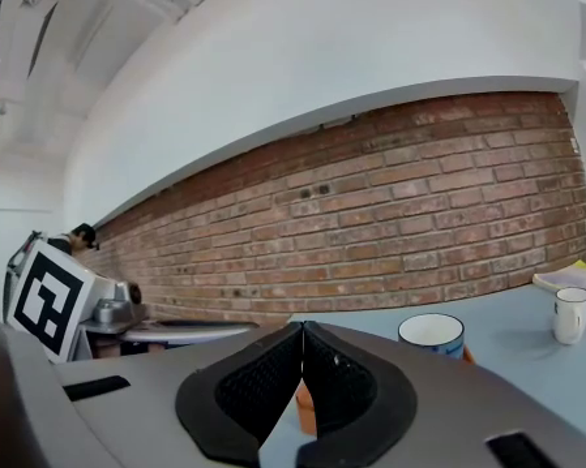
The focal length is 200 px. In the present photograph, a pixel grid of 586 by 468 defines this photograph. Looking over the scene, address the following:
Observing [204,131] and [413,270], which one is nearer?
[413,270]

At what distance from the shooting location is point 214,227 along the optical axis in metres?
0.869

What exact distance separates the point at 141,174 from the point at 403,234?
50.17 inches

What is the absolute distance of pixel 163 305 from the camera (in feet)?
3.542

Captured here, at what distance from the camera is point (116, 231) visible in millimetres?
1346

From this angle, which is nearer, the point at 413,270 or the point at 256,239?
the point at 413,270

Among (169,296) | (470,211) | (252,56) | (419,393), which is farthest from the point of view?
(169,296)

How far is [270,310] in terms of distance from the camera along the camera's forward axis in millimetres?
768

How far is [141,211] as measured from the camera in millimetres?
1146

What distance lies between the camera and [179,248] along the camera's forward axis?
98.1 cm

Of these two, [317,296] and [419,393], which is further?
[317,296]

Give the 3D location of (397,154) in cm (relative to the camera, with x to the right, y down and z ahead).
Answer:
(33.5, -25.6, 56.3)

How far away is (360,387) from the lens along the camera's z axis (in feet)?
0.202

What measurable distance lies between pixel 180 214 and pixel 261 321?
67.9cm

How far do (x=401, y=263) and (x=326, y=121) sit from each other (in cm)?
55.3

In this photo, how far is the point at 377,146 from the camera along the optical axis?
1.922 ft

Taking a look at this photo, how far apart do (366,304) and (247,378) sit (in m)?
0.638

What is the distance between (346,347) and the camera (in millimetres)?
78

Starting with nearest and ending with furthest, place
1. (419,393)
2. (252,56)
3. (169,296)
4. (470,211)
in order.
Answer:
(419,393)
(470,211)
(252,56)
(169,296)

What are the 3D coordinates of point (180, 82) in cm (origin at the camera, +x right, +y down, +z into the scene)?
(-58.5, -77.1, 79.1)

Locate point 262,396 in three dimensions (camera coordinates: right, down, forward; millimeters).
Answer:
(-14, 72, 73)

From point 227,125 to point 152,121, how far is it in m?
0.634

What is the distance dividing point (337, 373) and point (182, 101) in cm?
113.7
